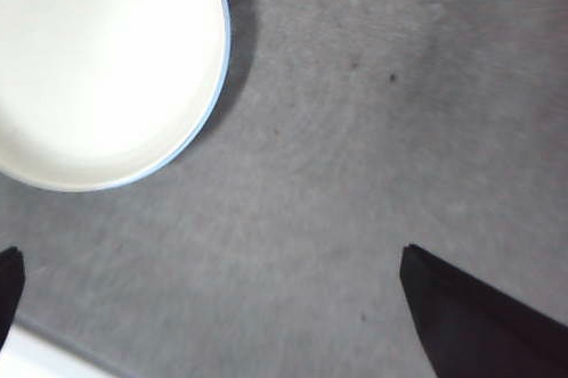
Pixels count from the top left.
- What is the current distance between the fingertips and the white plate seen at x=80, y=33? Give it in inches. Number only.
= 10.9
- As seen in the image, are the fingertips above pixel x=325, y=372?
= yes
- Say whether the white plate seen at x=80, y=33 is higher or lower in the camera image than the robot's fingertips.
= higher
